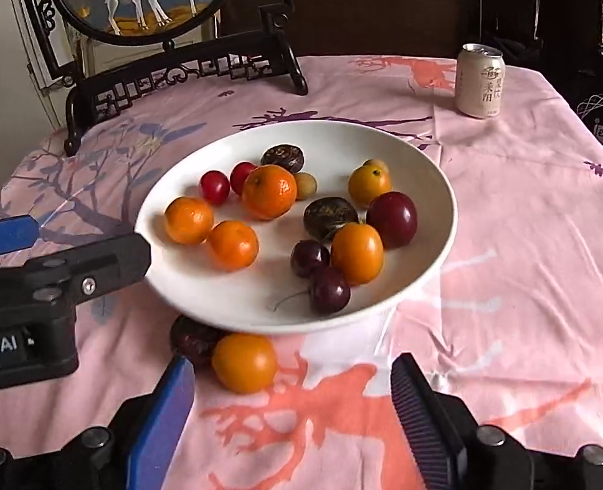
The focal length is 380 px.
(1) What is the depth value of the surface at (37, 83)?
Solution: approx. 1152 mm
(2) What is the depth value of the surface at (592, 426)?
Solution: approx. 161 mm
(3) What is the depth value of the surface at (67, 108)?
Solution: approx. 499 mm
